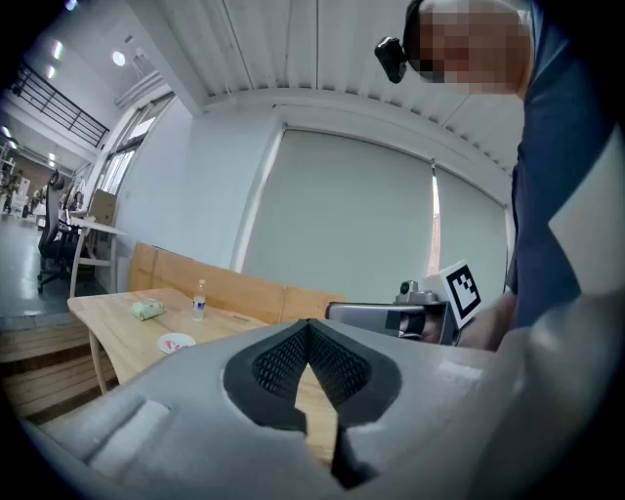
**What's the depth of the surface at [401, 148] in this frame? A rough figure will do.**
It's about 1.3 m away.

**Give me the depth of the surface at [361, 158]. A rough figure will do.**
It's about 1.3 m away.

**Is the surface at [281, 180] at less than 0.9 m from the camera? Answer yes or no.**
no

**Determine whether the surface at [416, 328] is positioned at a distance of less than 0.11 m from the camera. Answer yes or no.**
no

**How far from the camera would you say the surface at [270, 279] is? A rough figure will do.**
1.2 m from the camera.

